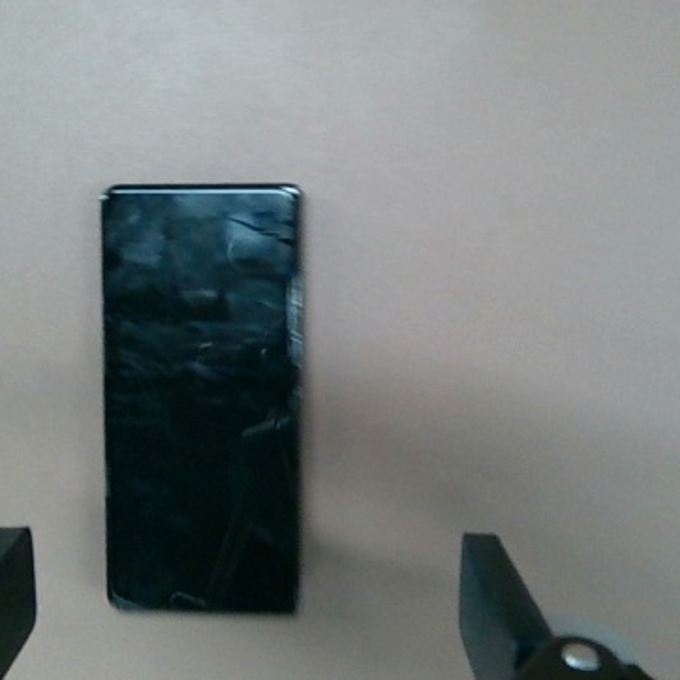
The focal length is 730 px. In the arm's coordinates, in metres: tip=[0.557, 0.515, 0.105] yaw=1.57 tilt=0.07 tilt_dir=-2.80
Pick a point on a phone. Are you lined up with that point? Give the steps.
Phone: pixel (205, 399)
Spot straight below the gripper: (276, 439)
Gap right in the picture ≈ -0.026 m
Gap up in the picture ≈ 0.015 m
Picture right, in the arm's axes = (cos(yaw), sin(yaw)) = (cos(1.57), sin(1.57)) = (0.001, 1.000)
Picture up, in the arm's axes = (-sin(yaw), cos(yaw)) = (-1.000, 0.001)
Move = gap right * picture right + gap up * picture up = -0.026 * (0.001, 1.000) + 0.015 * (-1.000, 0.001) = (-0.015, -0.026) m
Goal = tip + move = (0.557, 0.515) + (-0.015, -0.026) = (0.542, 0.489) m
Distance to move = sqrt((-0.015)^2 + (-0.026)^2) = 0.030 m
Lined up (within 0.02 m)? 0.030 >= 0.02, so no
